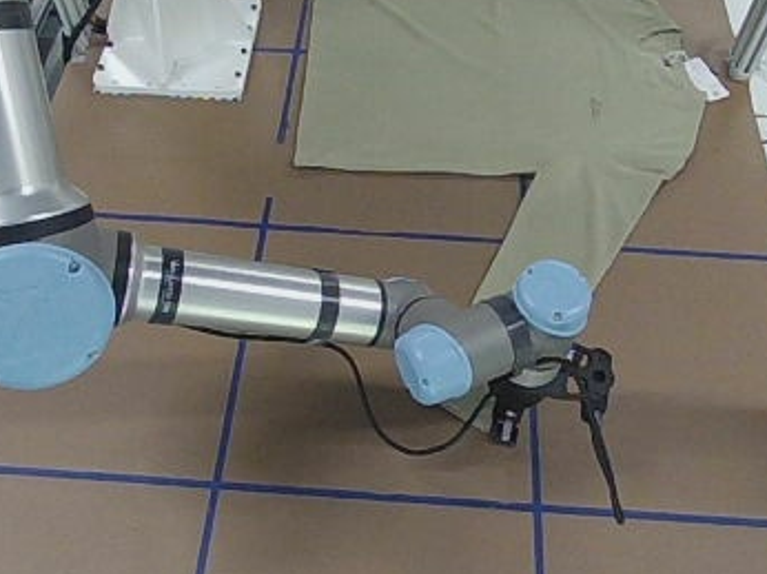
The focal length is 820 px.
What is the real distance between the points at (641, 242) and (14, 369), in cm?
92.7
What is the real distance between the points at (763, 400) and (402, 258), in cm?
52.9
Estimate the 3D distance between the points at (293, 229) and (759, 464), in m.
0.715
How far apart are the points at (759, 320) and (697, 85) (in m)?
0.474
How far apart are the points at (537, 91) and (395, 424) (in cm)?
66.5
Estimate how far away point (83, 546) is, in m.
0.979
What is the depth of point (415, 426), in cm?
106.1
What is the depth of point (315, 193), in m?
1.289
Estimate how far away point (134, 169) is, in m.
1.318
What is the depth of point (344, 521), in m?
0.994
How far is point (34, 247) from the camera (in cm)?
58.7
